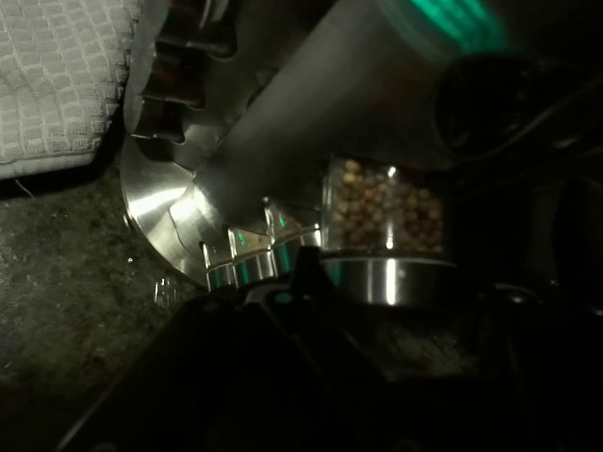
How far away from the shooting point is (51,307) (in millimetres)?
312

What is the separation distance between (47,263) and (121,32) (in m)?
0.17

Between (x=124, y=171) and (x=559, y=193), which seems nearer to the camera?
(x=124, y=171)

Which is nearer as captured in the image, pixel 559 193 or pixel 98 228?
pixel 98 228

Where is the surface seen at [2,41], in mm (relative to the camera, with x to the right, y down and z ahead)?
(-203, -126, 309)

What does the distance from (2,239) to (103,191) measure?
73mm

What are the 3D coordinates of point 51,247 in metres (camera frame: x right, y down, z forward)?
(-0.175, 0.015, 0.319)

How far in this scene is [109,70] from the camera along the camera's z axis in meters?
0.32

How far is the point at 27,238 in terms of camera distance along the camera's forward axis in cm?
31.4

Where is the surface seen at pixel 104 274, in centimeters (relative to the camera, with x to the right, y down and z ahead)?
(-14.2, 3.5, 32.9)

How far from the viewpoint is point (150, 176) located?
12.86 inches

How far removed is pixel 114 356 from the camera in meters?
0.32

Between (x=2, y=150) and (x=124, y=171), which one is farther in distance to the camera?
(x=124, y=171)

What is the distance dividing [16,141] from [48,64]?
0.06 m

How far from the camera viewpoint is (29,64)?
308 millimetres

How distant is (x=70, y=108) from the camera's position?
1.002 ft

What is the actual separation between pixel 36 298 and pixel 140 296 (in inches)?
2.64

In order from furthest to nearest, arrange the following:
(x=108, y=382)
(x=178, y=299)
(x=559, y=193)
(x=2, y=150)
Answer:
(x=559, y=193) > (x=178, y=299) > (x=108, y=382) > (x=2, y=150)

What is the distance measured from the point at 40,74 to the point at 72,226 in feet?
0.34

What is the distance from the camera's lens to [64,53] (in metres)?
0.32

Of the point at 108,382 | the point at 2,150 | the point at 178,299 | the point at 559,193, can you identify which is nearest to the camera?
the point at 2,150

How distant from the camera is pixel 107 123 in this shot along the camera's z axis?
1.050 ft
